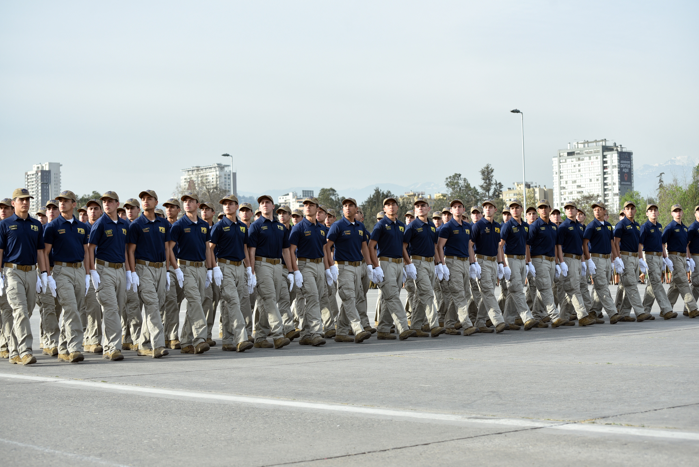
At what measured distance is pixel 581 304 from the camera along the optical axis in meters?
15.0

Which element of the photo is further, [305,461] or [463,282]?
[463,282]

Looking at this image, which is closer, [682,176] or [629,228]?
[629,228]

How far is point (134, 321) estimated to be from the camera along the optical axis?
12.6 m

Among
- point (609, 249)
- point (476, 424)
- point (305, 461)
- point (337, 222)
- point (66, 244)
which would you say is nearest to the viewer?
point (305, 461)

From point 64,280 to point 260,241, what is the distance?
3.25 metres

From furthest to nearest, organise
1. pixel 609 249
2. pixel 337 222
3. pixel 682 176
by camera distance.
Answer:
1. pixel 682 176
2. pixel 609 249
3. pixel 337 222

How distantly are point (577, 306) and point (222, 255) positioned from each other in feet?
23.7

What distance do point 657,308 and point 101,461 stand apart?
53.2 feet

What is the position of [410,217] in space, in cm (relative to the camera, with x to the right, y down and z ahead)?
(134, -36, 1650)

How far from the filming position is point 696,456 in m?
4.99

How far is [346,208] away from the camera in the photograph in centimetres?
1359

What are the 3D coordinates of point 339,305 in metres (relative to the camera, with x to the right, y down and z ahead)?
(-0.31, 2.17, 22.48)

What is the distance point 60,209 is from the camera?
11.6 m

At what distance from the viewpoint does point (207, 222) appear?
13.0 meters

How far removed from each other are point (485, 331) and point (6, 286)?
27.6 ft

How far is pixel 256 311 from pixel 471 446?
8.34 m

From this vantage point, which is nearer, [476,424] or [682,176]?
[476,424]

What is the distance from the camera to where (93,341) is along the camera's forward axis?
1236 centimetres

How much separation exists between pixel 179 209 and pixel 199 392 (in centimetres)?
585

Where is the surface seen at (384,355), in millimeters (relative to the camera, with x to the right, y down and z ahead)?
(517, 1784, 10883)

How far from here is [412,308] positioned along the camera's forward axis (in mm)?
14484

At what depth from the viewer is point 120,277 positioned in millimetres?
11633
